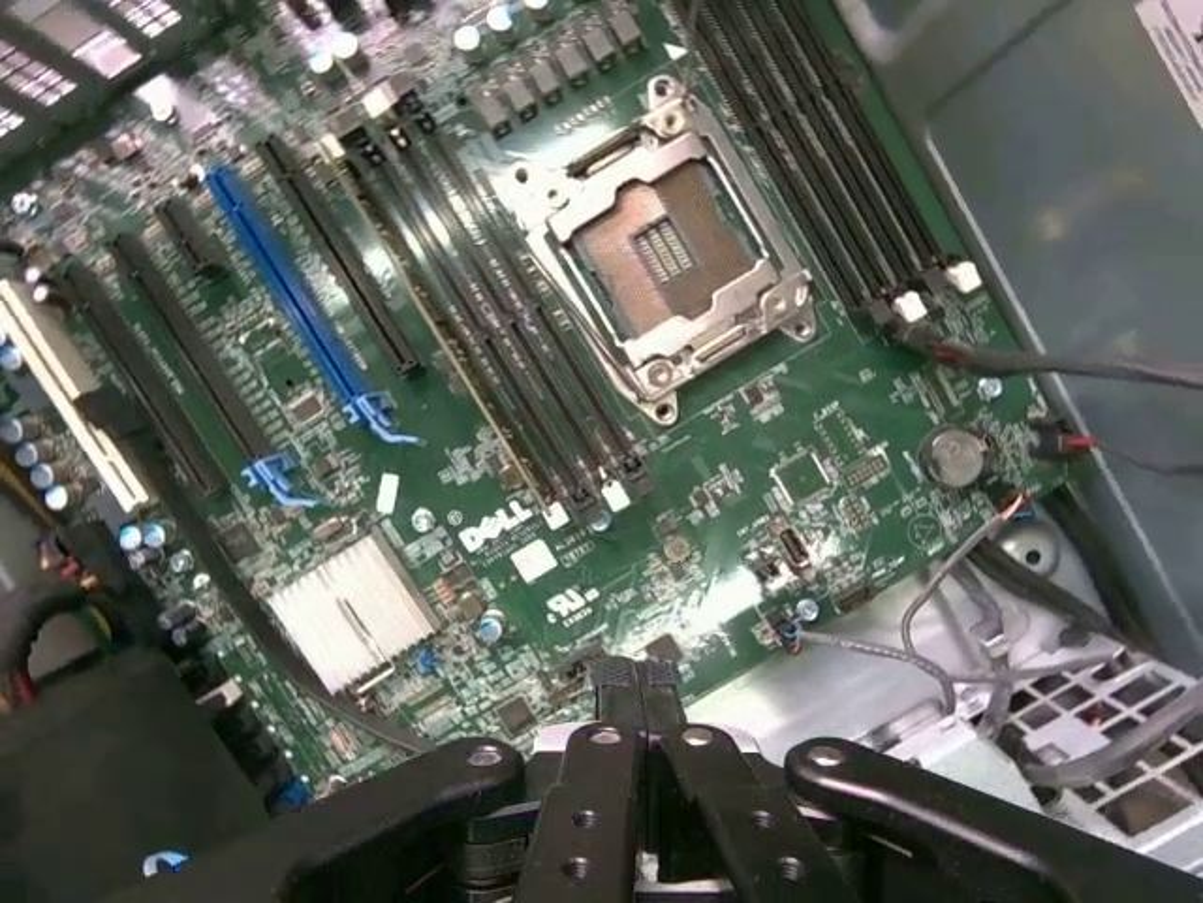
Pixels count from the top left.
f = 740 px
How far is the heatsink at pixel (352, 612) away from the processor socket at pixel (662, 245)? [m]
Straight line: 0.167 m.

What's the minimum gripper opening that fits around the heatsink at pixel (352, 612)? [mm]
Looks like 46 mm.

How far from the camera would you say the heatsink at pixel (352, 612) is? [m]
0.258 m, roughly.

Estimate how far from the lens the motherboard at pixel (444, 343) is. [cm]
The camera is 24.7 cm from the motherboard at pixel (444, 343).

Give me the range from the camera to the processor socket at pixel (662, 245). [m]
Approximately 0.255 m.

